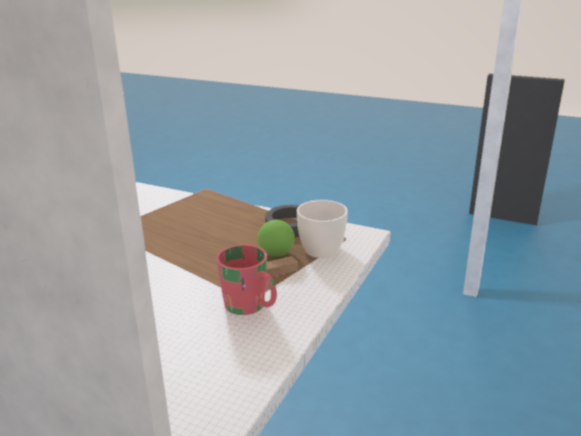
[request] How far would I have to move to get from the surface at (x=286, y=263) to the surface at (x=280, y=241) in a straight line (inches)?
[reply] 1.8
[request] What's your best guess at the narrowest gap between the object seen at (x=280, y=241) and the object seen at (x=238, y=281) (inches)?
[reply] 3.7
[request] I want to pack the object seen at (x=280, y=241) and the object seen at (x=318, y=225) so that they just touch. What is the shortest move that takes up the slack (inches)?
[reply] 0.4
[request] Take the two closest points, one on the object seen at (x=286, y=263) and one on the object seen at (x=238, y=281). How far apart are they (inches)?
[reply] 1.8
